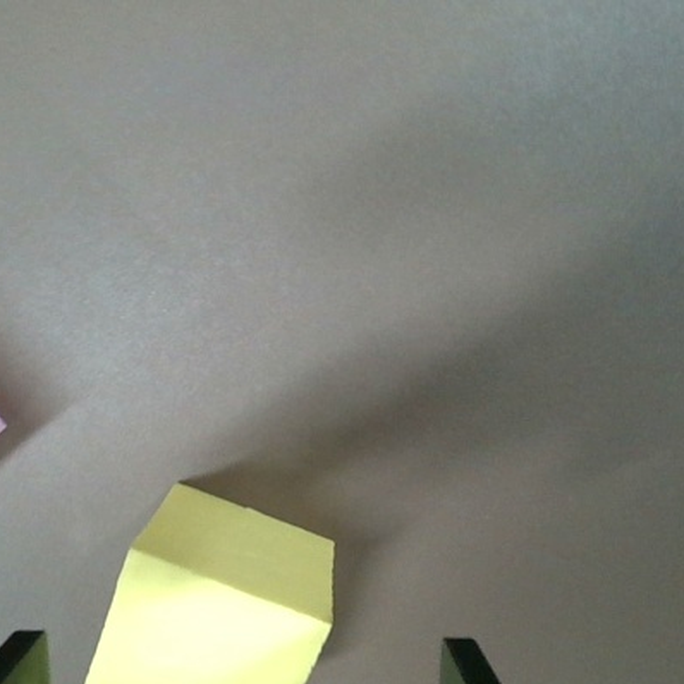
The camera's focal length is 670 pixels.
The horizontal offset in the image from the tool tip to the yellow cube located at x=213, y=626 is 1 cm to the left.
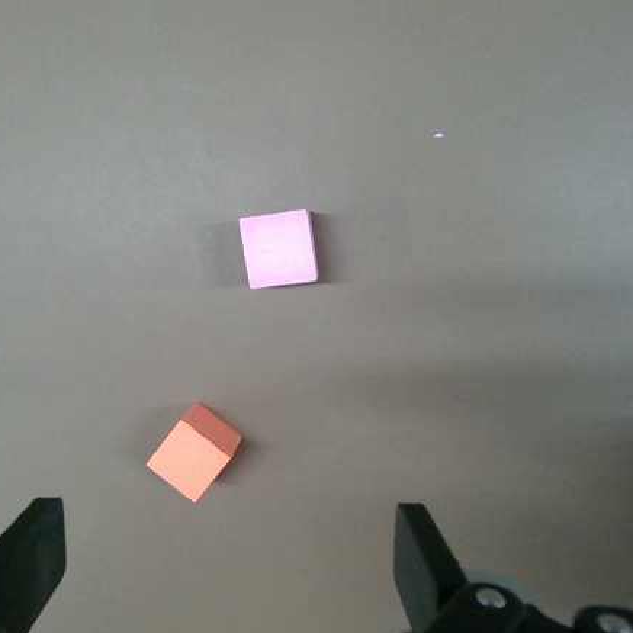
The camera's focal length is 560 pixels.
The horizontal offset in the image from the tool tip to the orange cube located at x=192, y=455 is 6 cm to the left.
